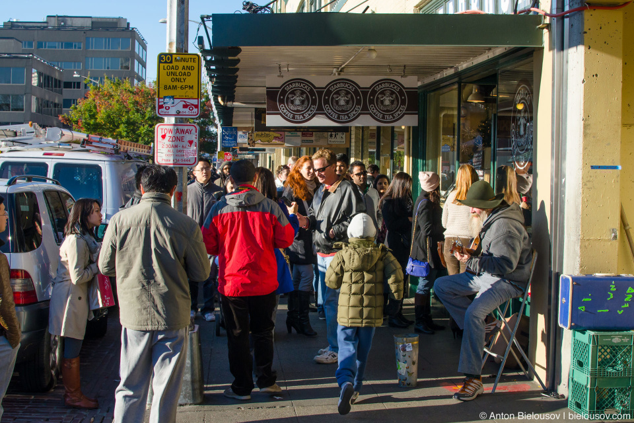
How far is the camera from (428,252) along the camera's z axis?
681 centimetres

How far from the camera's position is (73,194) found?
26.2 ft

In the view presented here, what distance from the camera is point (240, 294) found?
457 cm

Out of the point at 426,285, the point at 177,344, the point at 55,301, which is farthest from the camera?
the point at 426,285

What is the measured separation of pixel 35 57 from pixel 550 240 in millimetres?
72733

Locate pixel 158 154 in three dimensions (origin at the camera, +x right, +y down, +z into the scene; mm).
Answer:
(-1658, -599, 5977)

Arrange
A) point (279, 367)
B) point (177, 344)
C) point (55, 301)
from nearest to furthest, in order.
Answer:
point (177, 344), point (55, 301), point (279, 367)

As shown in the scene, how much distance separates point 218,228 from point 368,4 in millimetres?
8238

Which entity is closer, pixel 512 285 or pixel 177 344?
pixel 177 344

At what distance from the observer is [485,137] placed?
24.4 ft

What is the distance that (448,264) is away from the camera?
6562mm

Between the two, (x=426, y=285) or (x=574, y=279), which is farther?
(x=426, y=285)

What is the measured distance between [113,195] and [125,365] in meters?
4.57

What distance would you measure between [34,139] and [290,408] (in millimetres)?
7708

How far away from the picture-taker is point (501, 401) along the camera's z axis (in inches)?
190

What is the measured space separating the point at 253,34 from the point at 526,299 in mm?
3530

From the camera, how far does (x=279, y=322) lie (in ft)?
24.6

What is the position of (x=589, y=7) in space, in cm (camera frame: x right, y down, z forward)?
(222, -166, 465)

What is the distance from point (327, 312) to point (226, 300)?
1053 mm

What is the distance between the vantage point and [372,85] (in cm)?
838

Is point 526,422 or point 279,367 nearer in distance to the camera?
point 526,422

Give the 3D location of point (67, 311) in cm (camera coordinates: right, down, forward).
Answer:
(-201, 81, 461)

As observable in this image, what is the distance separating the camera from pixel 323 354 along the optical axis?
582 cm
